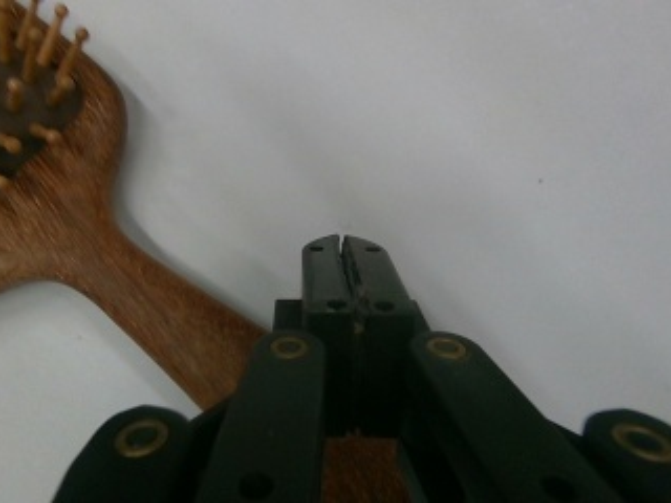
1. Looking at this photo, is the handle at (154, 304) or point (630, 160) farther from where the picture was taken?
point (630, 160)
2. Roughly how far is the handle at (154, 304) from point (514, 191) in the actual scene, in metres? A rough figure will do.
0.11
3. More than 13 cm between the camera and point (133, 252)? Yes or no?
No.
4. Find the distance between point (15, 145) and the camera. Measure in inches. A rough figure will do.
4
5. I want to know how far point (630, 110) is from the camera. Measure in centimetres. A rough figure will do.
17
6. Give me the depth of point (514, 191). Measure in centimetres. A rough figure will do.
15
